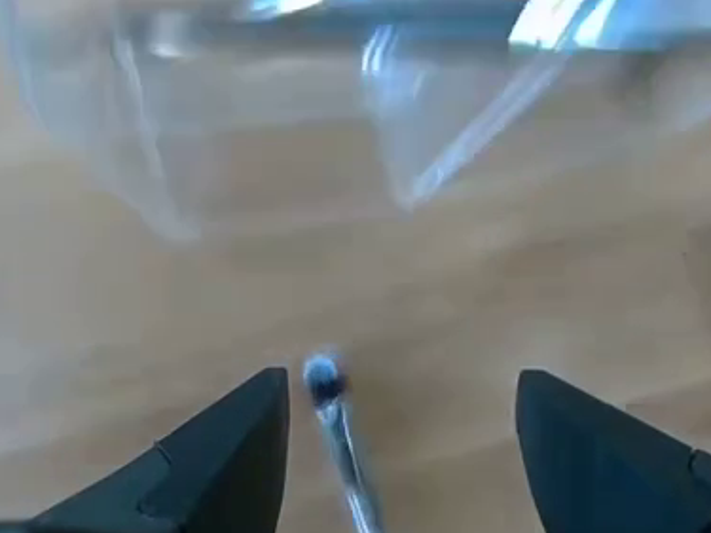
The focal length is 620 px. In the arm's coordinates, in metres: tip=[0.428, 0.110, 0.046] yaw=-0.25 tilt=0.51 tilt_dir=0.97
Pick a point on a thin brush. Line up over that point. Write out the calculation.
Thin brush: at (351, 480)
Spot straight below the gripper: (376, 397)
Gap right in the image: about -0.005 m
Gap up in the image: about -0.019 m
Image right, in the arm's axes = (cos(yaw), sin(yaw)) = (cos(-0.25), sin(-0.25)) = (0.969, -0.247)
Image up, in the arm's axes = (-sin(yaw), cos(yaw)) = (0.247, 0.969)
Move = gap right * image right + gap up * image up = -0.005 * (0.969, -0.247) + (-0.019) * (0.247, 0.969) = (-0.010, -0.017) m
Target = tip + move = (0.428, 0.110) + (-0.010, -0.017) = (0.418, 0.093) m
Distance to move = sqrt((-0.010)^2 + (-0.017)^2) = 0.01972 m
Lined up before the move (within 0.02 m)? 0.01972 < 0.02, so yes
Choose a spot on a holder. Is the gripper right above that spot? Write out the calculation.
Holder: at (372, 90)
Spot straight below the gripper: (376, 397)
Gap right in the image: about -0.002 m
Gap up in the image: about 0.071 m
Image right, in the arm's axes = (cos(yaw), sin(yaw)) = (cos(-0.25), sin(-0.25)) = (0.969, -0.247)
Image up, in the arm's axes = (-sin(yaw), cos(yaw)) = (0.247, 0.969)
Move = gap right * image right + gap up * image up = -0.002 * (0.969, -0.247) + 0.071 * (0.247, 0.969) = (0.016, 0.069) m
Target = tip + move = (0.428, 0.110) + (0.016, 0.069) = (0.444, 0.179) m
Distance to move = sqrt(0.016^2 + 0.069^2) = 0.071 m
Lined up (within 0.02 m)? 0.071 >= 0.02, so no
